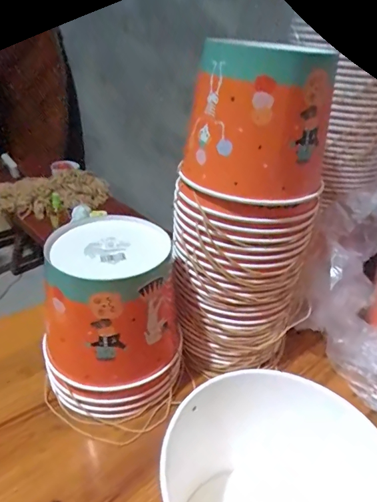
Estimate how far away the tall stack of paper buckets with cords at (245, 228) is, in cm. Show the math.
Edges: (266, 42), (226, 372)
Physical size ~ 38.1 cm
Apparent size = sqrt((266 - 226)**2 + (372 - 42)**2) = 332 px
Focal length ~ 390 px
Depth = focal length * physical size / apparent size = 390 * 38.1 / 332 = 44.8 cm
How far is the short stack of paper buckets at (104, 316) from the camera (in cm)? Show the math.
Edges: (112, 215), (112, 418)
Physical size ~ 23.2 cm
Apparent size = 418 - 215 = 203 px
Depth = focal length * physical size / apparent size = 390 * 23.2 / 203 = 44.6 cm
